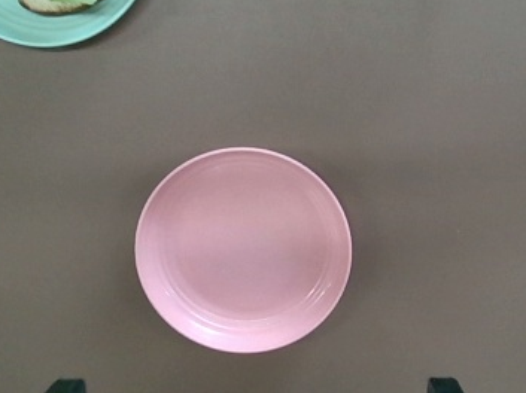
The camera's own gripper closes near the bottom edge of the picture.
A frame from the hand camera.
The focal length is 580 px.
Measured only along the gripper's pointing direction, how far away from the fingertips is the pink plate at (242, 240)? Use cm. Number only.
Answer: 38
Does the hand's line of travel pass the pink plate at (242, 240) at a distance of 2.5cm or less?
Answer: No.
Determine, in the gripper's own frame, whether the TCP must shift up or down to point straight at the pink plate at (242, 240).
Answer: down
